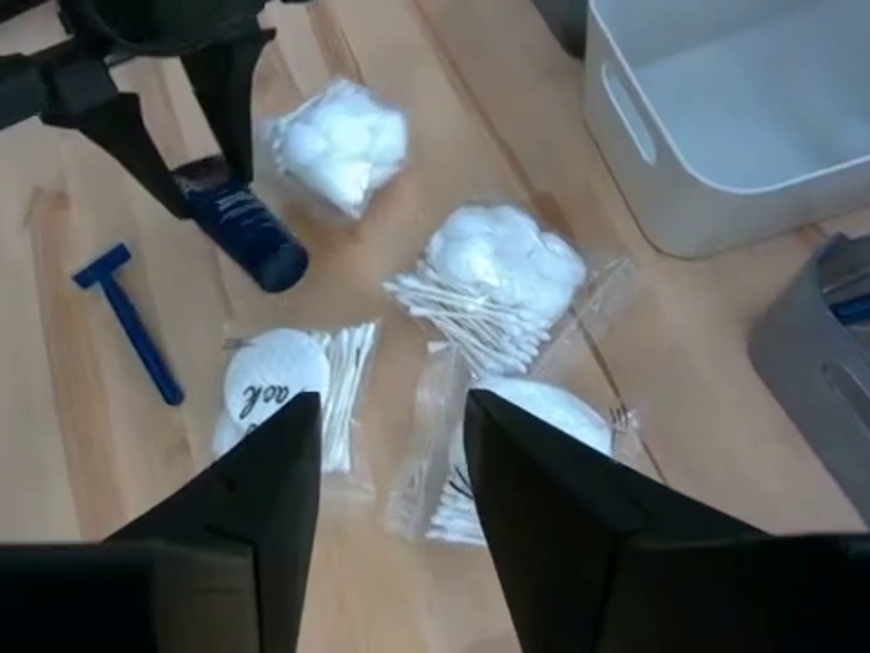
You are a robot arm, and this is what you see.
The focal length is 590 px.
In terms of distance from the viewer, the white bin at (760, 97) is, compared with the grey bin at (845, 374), farther.
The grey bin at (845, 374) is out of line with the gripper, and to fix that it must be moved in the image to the left.
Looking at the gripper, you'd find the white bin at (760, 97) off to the right in this shot.
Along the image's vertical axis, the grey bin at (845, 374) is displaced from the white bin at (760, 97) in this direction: down.
